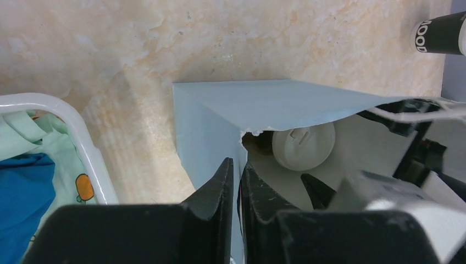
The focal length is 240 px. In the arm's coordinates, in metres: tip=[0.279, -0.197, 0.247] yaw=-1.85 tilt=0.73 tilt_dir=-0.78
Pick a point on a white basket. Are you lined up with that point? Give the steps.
White basket: at (20, 102)
Where the gripper would land, going straight down: (180, 114)
Offset right in the image ≈ -0.145 m
Offset up in the image ≈ 0.030 m
Image right, in the arm's axes = (cos(yaw), sin(yaw)) = (cos(-1.85), sin(-1.85)) = (-0.276, -0.961)
Image up, in the arm's axes = (-sin(yaw), cos(yaw)) = (0.961, -0.276)
Move = offset right × image right + offset up × image up = -0.145 × (-0.276, -0.961) + 0.030 × (0.961, -0.276) = (0.069, 0.131) m
Goal = tip + move = (0.279, -0.197) + (0.069, 0.131) = (0.348, -0.066) m
Distance to move = √(0.069² + 0.131²) = 0.148 m
Lined up (within 0.02 m)? 0.148 ≥ 0.02, so no
